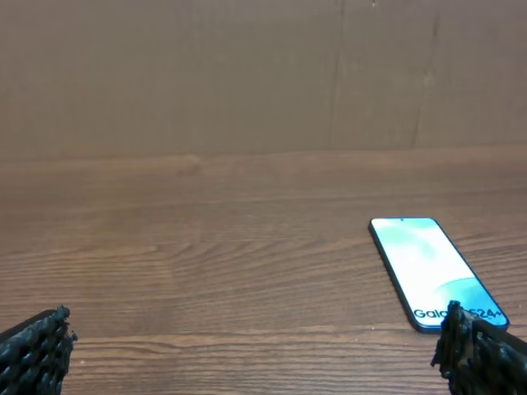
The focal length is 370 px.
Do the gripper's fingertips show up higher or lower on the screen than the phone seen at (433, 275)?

lower

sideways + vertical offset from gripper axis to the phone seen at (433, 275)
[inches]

right by 7.0 inches, down by 5.4 inches

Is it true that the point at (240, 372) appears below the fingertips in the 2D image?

yes

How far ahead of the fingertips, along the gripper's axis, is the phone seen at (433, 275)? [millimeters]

202 millimeters

